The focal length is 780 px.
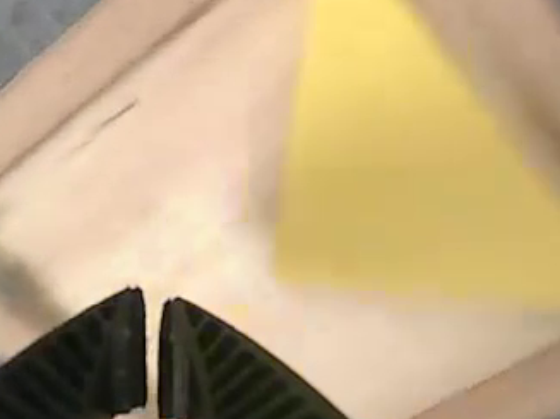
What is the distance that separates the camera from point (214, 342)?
0.377ft

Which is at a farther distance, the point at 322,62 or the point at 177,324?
the point at 322,62

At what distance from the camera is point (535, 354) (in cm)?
18.0

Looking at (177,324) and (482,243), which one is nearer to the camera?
(177,324)

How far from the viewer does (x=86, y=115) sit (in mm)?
147

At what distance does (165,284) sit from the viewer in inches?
6.60

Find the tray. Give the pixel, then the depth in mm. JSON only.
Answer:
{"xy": [144, 17], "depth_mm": 132}

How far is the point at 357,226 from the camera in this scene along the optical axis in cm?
16.0

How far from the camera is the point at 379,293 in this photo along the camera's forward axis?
17.0 cm

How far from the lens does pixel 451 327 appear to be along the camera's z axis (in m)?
0.176

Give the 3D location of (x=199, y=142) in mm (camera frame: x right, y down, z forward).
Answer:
(-16, -13, 151)

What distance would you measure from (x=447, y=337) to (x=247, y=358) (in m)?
0.078

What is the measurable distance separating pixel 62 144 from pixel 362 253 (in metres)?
0.065

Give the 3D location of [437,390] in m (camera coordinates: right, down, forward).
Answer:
(0.035, 0.041, 0.185)

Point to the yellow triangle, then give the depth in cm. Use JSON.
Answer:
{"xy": [417, 178], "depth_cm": 15.5}

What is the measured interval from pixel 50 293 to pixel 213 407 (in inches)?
3.01

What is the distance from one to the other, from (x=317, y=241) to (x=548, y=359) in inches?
2.29

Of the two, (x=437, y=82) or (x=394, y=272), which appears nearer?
(x=437, y=82)

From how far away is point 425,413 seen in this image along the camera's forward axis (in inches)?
7.34
